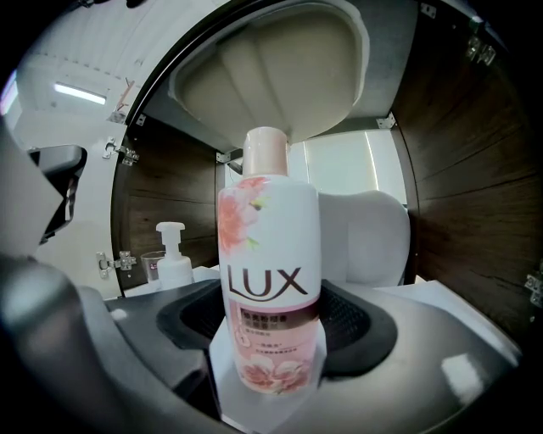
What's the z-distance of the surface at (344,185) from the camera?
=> Looks like 261.2 cm.
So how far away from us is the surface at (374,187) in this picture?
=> It's roughly 234.5 cm from the lens.
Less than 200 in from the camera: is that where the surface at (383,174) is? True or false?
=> True.
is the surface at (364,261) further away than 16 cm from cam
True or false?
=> True.
